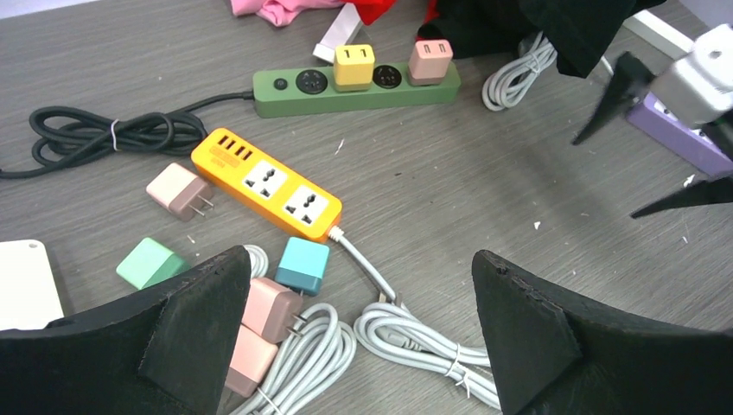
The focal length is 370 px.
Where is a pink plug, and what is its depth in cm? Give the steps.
Position in the image: (430, 60)
Opposite edges: (430, 40), (430, 84)
Apparent span = 84 − 40 = 44 px
Physical span ≈ 4.9 cm
Distance from the camera = focal length × physical span / apparent span = 370 × 4.9 / 44 = 41.2 cm
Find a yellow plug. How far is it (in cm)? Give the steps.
Position in the image: (354, 66)
Opposite edges: (353, 44), (353, 91)
Apparent span = 91 − 44 = 47 px
Physical span ≈ 4.9 cm
Distance from the camera = focal length × physical span / apparent span = 370 × 4.9 / 47 = 38.6 cm
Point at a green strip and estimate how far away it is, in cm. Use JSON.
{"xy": [356, 99], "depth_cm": 43.6}
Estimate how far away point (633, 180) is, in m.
0.46
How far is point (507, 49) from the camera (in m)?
0.52
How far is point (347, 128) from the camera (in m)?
0.44
